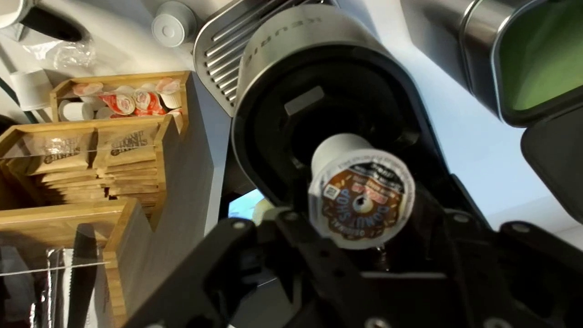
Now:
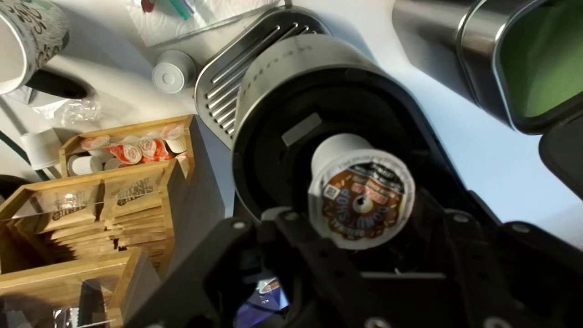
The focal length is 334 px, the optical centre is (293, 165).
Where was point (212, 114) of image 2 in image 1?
[210, 72]
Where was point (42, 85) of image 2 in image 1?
[35, 23]
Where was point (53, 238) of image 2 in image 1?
[44, 180]
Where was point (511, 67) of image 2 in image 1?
[508, 59]
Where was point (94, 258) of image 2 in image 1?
[89, 204]
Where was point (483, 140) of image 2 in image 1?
[470, 126]
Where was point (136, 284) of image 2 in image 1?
[130, 232]
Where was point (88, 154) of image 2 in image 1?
[80, 100]
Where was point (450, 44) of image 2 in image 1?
[454, 30]
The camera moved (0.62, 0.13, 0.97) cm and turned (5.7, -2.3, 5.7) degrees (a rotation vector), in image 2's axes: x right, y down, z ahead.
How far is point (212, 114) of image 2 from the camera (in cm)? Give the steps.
Match in image 1: (210, 72)
Lens distortion: small
Corrected for the turn = (210, 72) rotated by (-5.7, 2.3, -5.7) degrees = (219, 115)
Disparity in x = 219 - 212 = 7 px, too small to triangulate
Estimated depth: about 43.7 cm
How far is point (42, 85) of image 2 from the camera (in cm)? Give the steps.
Match in image 1: (35, 23)
Lens distortion: small
Corrected for the turn = (35, 23) rotated by (-5.7, 2.3, -5.7) degrees = (53, 88)
Disparity in x = 53 - 42 = 11 px
Pixels from centre = 53 - 293 = -240 px
Depth = (focal length * move right - pixels from centre * move ahead) / disparity = (334 * 0.62 - (-240) * 0.97) / 11 = (207.08 - (-232.8)) / 11 = 439.88 / 11 = 40.0 cm
